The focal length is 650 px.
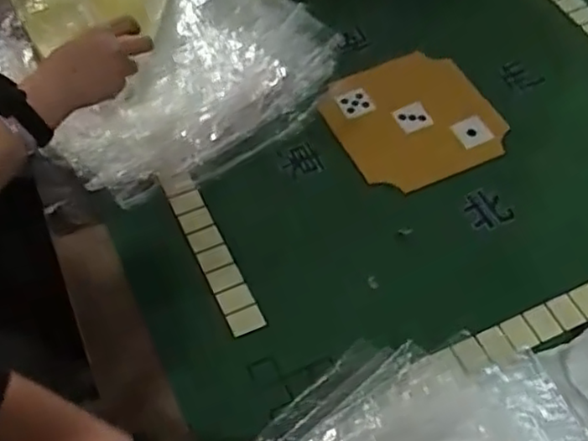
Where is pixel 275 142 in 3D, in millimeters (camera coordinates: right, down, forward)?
(-26, -98, 851)

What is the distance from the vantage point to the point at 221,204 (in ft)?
2.625

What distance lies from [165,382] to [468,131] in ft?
1.652

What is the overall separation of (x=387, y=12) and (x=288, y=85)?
7.57 inches

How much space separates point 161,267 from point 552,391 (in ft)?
1.454

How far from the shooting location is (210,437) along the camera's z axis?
0.648 metres

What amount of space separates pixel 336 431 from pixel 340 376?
0.064 metres

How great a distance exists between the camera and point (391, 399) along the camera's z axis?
65.7cm

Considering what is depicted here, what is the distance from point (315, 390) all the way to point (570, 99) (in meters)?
0.544

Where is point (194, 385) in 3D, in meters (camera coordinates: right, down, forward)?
(-0.109, 0.179, 0.679)

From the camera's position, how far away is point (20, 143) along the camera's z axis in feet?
2.212

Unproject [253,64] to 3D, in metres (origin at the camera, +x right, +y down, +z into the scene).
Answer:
(-0.056, -0.205, 0.885)

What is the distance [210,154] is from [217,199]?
2.60 inches

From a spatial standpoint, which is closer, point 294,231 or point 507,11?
point 294,231

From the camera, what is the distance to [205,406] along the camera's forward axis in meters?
0.668

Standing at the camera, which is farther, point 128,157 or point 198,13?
point 198,13

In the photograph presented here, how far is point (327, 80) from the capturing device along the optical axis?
900mm

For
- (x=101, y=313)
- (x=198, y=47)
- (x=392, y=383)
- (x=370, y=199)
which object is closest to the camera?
(x=392, y=383)

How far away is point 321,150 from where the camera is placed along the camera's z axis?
2.789ft

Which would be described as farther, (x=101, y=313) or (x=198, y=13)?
(x=198, y=13)

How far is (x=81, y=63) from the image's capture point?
26.89 inches

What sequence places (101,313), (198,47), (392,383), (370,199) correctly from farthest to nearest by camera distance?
1. (198,47)
2. (370,199)
3. (101,313)
4. (392,383)

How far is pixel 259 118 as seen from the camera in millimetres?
861
